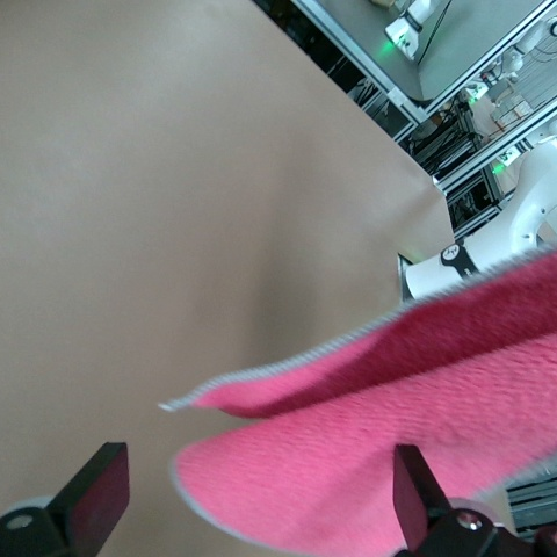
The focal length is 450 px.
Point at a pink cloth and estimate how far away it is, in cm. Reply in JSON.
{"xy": [462, 428], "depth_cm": 14.7}
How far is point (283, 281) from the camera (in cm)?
70.9
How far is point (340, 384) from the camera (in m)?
0.166
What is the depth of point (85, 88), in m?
0.630
